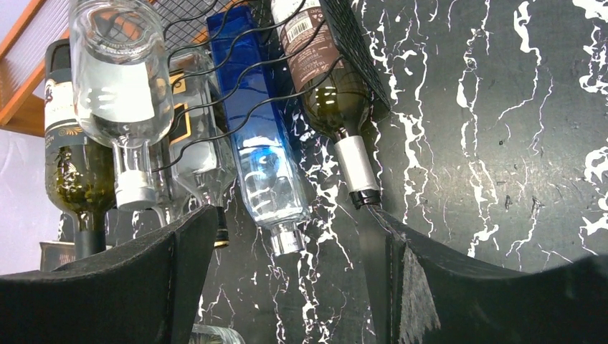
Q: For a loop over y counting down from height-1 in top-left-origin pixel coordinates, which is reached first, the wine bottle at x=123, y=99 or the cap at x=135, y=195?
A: the cap
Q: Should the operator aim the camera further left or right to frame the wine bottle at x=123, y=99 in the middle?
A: left
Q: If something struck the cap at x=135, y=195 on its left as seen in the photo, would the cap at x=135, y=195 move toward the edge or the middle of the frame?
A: the middle
